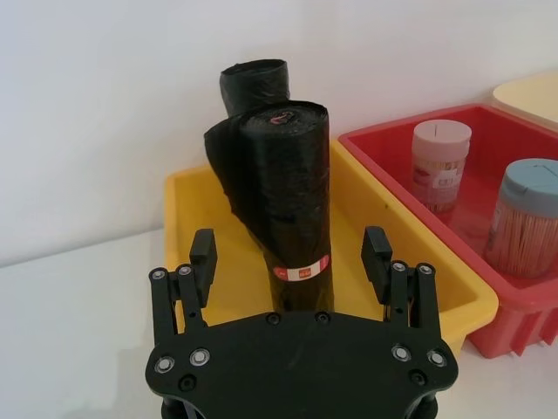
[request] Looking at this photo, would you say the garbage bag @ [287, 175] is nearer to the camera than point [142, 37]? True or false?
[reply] true
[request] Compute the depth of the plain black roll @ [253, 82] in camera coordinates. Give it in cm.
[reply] Around 25.4 centimetres.
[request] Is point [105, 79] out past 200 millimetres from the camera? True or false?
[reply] true
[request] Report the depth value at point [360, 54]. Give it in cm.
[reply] 38.4 centimetres.
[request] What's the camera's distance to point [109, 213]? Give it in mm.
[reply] Around 428 millimetres.
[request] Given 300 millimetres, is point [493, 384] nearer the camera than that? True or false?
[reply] true
